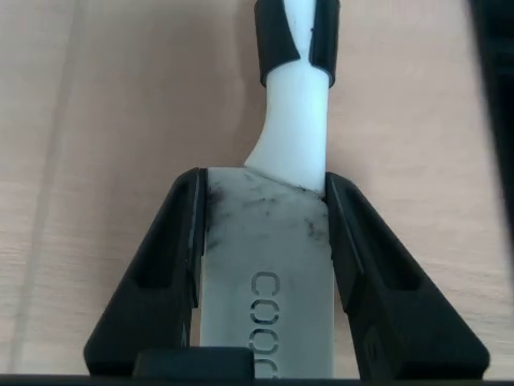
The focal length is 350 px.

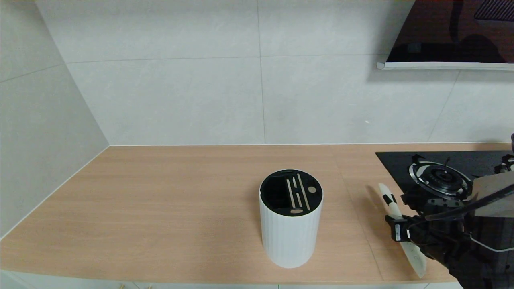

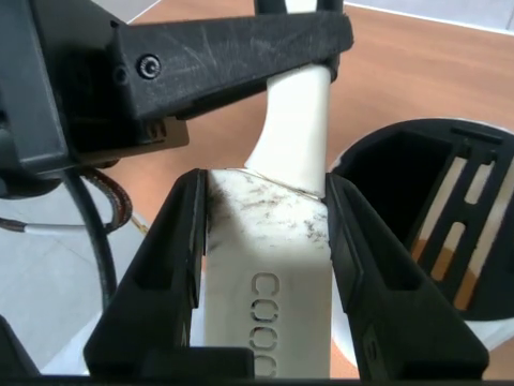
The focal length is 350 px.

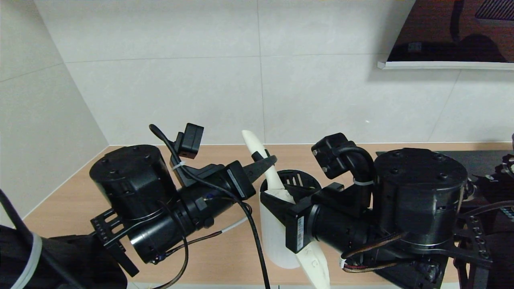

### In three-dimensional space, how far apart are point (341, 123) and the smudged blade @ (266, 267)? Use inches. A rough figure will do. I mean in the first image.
4 inches.

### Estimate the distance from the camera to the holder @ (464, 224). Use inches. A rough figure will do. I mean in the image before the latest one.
9 inches.

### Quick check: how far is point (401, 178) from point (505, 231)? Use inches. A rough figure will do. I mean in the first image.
2 inches.

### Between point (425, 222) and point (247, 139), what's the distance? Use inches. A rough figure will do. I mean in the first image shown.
4 inches.

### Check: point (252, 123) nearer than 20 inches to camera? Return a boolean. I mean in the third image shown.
False

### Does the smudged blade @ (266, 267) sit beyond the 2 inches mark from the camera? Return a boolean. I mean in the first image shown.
True

